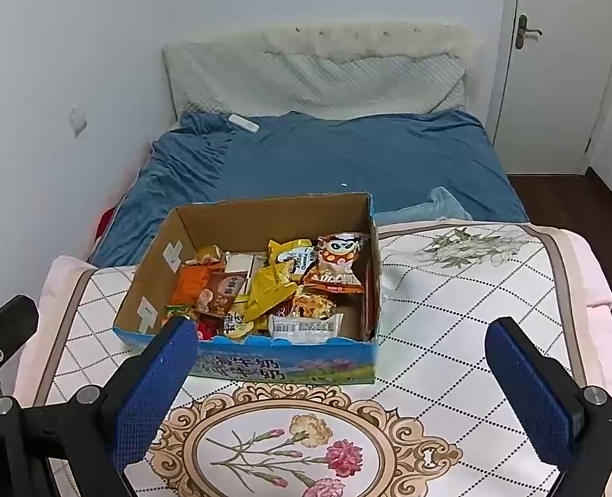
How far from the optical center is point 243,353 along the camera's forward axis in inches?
14.64

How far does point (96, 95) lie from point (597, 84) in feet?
8.398

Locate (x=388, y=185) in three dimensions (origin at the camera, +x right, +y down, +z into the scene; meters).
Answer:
(0.287, -0.222, 1.201)

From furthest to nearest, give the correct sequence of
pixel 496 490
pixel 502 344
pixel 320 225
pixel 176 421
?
pixel 320 225
pixel 176 421
pixel 496 490
pixel 502 344

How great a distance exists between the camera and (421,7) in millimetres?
1277

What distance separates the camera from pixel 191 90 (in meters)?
1.561

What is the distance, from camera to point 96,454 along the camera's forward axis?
0.055 metres

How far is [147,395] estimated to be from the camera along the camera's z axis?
0.083m

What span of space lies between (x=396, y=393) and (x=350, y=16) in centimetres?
155.9

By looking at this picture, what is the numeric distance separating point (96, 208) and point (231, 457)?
104.9 centimetres

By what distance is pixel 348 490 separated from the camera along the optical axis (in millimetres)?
322

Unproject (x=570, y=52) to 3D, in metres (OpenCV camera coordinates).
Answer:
(1.427, -1.045, 1.288)

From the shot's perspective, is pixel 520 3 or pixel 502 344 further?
pixel 520 3

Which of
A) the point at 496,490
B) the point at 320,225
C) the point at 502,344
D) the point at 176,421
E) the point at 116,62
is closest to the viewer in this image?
the point at 502,344

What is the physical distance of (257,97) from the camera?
1571 millimetres

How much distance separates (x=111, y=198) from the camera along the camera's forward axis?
1184 mm

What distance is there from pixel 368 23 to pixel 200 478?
1662mm

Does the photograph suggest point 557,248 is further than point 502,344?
Yes

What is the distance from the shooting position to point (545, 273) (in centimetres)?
40.4

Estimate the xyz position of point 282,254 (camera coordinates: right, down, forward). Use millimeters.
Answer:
(-36, 10, 537)

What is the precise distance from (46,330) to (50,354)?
0.148 feet

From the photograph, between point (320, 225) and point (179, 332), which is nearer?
point (179, 332)

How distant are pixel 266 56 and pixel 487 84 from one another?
44.93 inches
